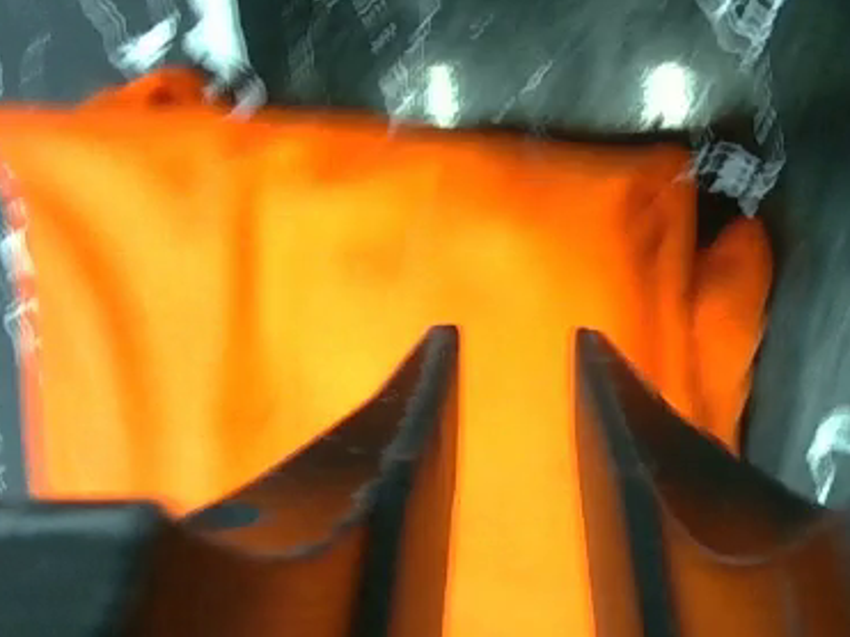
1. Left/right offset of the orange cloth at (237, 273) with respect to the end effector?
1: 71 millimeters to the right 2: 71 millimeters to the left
2
